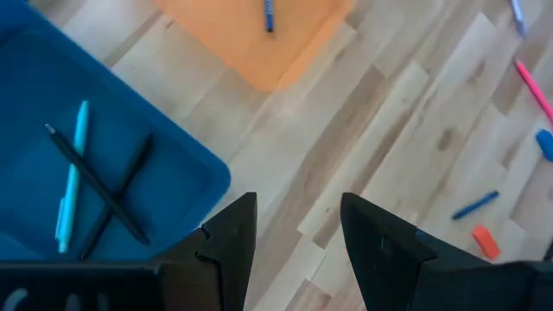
Sorting the image centre and the orange eraser by x ascending, which comes first, the centre or the object? Answer in JSON.
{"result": "the centre"}
Which way, right or left, is the correct direction to pan the camera to centre the orange eraser? Answer in JSON.
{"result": "right"}
